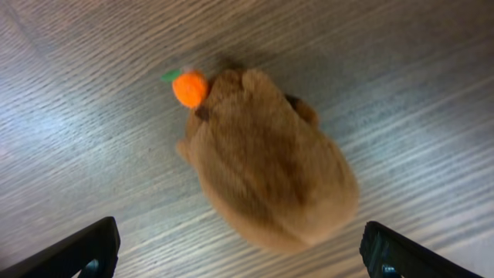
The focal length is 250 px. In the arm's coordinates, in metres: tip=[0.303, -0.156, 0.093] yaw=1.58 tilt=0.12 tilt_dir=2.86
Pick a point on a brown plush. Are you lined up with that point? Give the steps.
Brown plush: at (276, 178)
Where the gripper would land: (242, 180)
Error right in the image ≈ 0.019 m
Error up in the image ≈ 0.001 m
Image right, in the arm's axes = (cos(yaw), sin(yaw)) = (cos(1.58), sin(1.58)) = (-0.009, 1.000)
Image up, in the arm's axes = (-sin(yaw), cos(yaw)) = (-1.000, -0.009)
Move = error right × image right + error up × image up = 0.019 × (-0.009, 1.000) + 0.001 × (-1.000, -0.009) = (-0.001, 0.019) m
New position = tip + move = (0.303, -0.156) + (-0.001, 0.019) = (0.302, -0.137) m
Length of the move = √((-0.001)² + 0.019²) = 0.019 m
Lined up (within 0.02 m)? 0.019 < 0.02, so yes
